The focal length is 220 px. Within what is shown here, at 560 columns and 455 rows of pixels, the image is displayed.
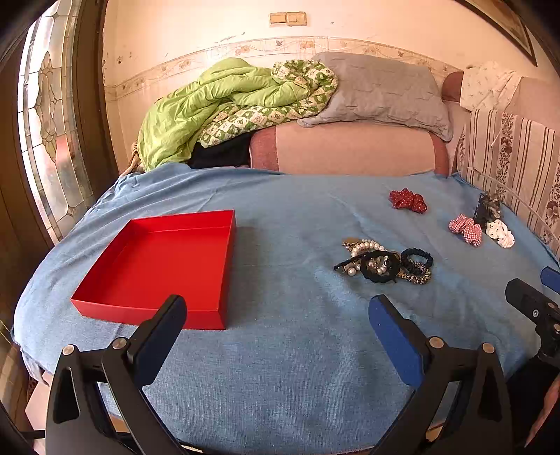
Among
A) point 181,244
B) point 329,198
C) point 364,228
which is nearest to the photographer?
point 181,244

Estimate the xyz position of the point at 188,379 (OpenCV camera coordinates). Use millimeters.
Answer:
(-90, 146, 165)

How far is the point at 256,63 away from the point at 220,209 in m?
0.769

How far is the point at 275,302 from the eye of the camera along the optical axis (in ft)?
0.830

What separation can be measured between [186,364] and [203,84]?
907 mm

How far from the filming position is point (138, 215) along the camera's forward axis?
0.451 m

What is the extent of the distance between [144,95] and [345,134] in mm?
1071

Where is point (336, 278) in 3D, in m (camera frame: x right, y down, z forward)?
(0.079, 0.060, 0.281)

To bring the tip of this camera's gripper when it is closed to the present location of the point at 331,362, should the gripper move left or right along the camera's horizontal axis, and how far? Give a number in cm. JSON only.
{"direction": "right", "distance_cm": 5.3}

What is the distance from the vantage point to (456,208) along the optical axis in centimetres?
43.3

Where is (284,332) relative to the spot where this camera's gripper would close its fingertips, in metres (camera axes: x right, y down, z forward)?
(0.007, 0.072, 0.084)

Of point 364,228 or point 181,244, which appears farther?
point 364,228

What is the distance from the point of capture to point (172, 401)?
14.3 centimetres

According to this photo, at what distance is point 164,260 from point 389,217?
446 mm

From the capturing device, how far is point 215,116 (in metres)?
0.720

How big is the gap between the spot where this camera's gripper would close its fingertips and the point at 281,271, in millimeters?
174

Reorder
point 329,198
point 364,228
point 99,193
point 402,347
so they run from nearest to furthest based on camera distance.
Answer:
point 402,347, point 364,228, point 329,198, point 99,193

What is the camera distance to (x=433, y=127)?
63.4 centimetres

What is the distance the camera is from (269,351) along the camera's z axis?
0.196m

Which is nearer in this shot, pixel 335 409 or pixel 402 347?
pixel 402 347

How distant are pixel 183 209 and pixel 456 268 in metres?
0.587

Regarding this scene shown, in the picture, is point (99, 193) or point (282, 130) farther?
point (99, 193)

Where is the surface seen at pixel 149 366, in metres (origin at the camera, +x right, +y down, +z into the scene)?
(-0.050, 0.052, 0.061)

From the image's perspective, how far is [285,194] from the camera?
21.35 inches

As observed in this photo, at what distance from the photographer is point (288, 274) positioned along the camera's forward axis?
29.6 centimetres

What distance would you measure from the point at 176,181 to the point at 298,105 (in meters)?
0.487

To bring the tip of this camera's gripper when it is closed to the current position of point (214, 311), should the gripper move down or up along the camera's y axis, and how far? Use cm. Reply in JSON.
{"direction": "down", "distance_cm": 4.4}
